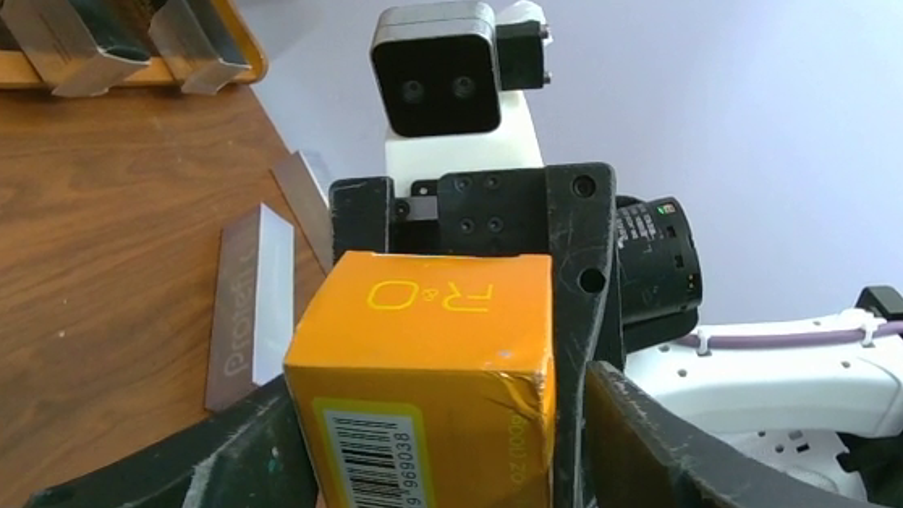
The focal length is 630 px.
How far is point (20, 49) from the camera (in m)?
0.380
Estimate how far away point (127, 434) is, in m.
0.349
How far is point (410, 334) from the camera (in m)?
0.113
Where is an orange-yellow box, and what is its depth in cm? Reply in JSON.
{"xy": [419, 366], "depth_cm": 10.7}
